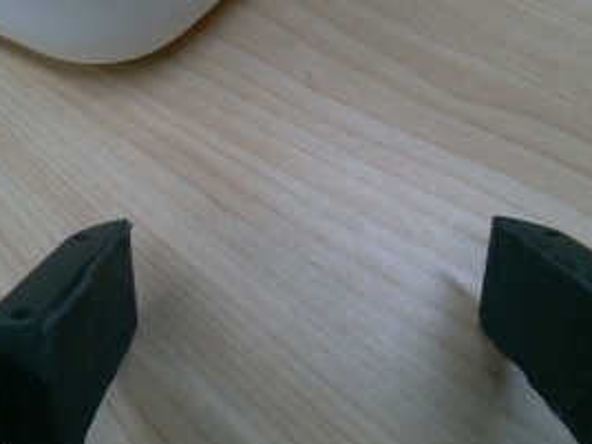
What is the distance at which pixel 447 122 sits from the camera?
0.140m

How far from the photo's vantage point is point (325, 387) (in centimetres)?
10.5

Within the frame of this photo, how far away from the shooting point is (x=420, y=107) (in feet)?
0.468

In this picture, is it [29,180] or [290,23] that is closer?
[29,180]

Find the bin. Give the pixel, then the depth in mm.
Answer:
(74, 3), 123 mm

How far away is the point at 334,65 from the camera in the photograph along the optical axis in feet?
0.488

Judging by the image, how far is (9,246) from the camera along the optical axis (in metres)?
0.116

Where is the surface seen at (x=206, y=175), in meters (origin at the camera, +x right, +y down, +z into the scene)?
(-0.024, -0.013, 0.128)

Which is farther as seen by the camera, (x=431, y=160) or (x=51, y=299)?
(x=431, y=160)

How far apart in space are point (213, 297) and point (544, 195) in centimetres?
9.0

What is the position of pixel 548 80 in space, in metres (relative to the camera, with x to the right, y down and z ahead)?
(0.077, -0.043, 0.150)

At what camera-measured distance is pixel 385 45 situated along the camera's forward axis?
0.504 feet

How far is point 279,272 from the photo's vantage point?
116 millimetres

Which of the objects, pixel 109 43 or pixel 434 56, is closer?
pixel 109 43

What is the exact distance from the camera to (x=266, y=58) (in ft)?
0.488

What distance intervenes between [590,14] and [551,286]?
0.133 meters

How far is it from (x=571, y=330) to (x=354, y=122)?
0.083 metres

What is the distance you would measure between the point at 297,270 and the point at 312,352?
0.065ft
